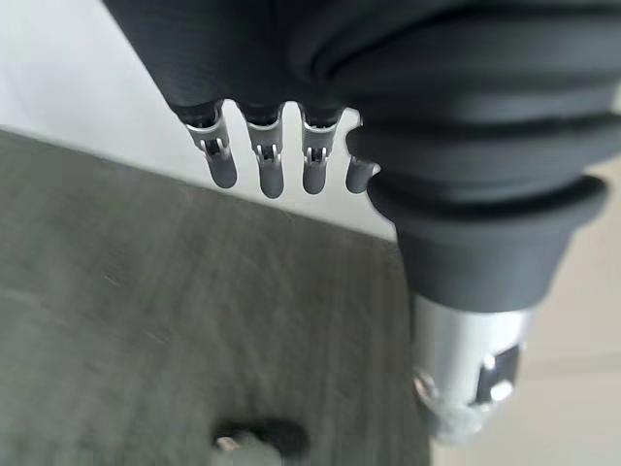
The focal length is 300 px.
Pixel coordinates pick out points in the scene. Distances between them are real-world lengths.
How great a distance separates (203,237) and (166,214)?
0.353ft

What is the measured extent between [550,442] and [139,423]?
0.727 meters

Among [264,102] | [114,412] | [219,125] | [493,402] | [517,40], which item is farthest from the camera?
[114,412]

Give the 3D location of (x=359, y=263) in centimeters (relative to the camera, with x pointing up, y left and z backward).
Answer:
(-3.4, -12.3, -86.6)

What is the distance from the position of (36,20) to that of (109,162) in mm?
299

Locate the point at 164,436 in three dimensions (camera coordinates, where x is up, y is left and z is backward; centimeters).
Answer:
(-34.9, 28.8, -57.1)

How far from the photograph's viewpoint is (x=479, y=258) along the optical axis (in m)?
0.049

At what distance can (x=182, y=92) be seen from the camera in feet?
0.267

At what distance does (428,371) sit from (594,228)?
655 millimetres

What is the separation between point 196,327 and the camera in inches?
26.23

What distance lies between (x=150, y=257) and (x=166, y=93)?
2.318 feet

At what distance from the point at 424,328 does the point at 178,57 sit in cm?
8.1

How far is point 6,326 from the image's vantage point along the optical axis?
0.558 meters

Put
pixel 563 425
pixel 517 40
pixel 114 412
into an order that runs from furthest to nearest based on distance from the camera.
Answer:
1. pixel 114 412
2. pixel 563 425
3. pixel 517 40

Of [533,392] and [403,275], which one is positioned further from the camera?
[403,275]

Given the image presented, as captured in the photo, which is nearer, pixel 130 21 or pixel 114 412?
pixel 130 21

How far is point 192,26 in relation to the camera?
6.0cm

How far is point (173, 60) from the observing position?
0.230ft

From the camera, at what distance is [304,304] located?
764mm

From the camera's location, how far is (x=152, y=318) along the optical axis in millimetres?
647

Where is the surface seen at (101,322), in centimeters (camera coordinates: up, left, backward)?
(-14.4, 43.7, -61.4)

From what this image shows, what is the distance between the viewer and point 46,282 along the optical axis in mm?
610

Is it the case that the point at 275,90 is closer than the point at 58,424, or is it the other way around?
the point at 275,90
